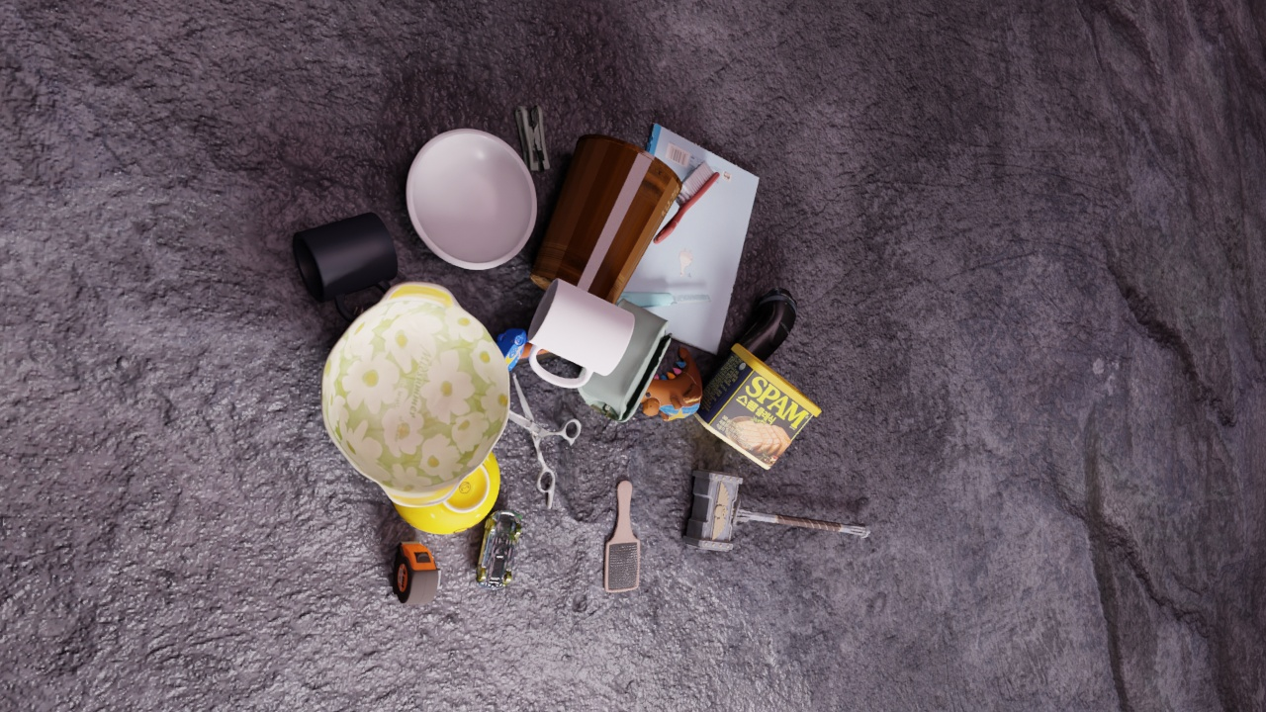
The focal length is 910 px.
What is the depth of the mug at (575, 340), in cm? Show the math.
Edge pixels: (597, 296), (554, 385)
True span: about 10.6 cm
Span in the image = sqrt((597 - 554)^2 + (385 - 296)^2) = 99 px
Depth = focal length * true span / span in the image = 910 * 10.6 / 99 = 97.4 cm
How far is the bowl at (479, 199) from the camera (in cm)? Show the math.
Edge pixels: (472, 129), (472, 270)
True span: about 15.3 cm
Span in the image = 270 - 129 = 141 px
Depth = focal length * true span / span in the image = 910 * 15.3 / 141 = 98.7 cm
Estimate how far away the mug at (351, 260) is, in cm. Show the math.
Edge pixels: (318, 226), (350, 320)
True span: about 9.9 cm
Span in the image = sqrt((350 - 318)^2 + (320 - 226)^2) = 99 px
Depth = focal length * true span / span in the image = 910 * 9.9 / 99 = 91.0 cm
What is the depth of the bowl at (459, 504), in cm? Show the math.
Edge pixels: (402, 519), (499, 466)
True span: about 11.7 cm
Span in the image = sqrt((499 - 402)^2 + (519 - 466)^2) = 111 px
Depth = focal length * true span / span in the image = 910 * 11.7 / 111 = 95.9 cm
